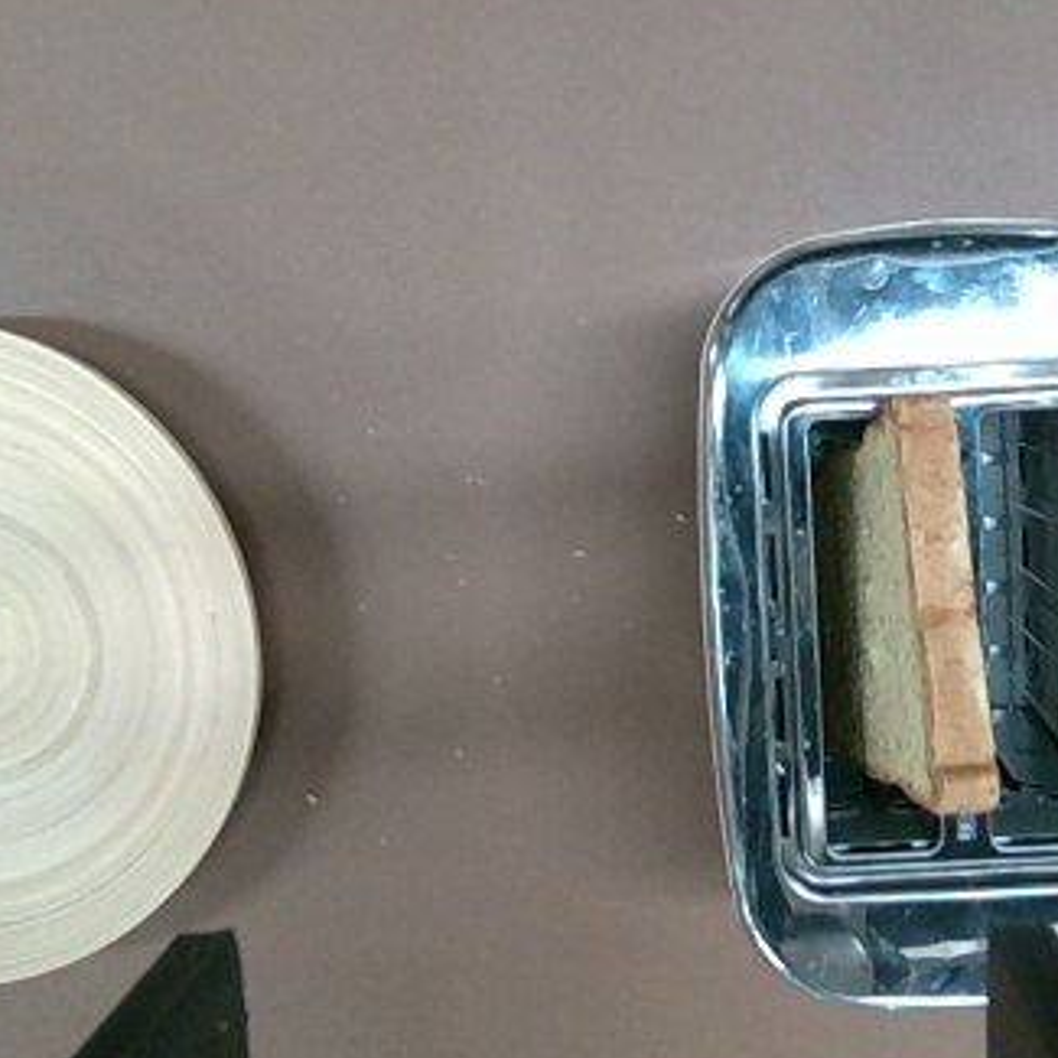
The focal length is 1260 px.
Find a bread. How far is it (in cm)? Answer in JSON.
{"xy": [906, 698], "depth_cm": 36.1}
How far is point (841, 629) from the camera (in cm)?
41.9
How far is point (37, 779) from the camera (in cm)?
56.8
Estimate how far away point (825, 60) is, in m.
0.547
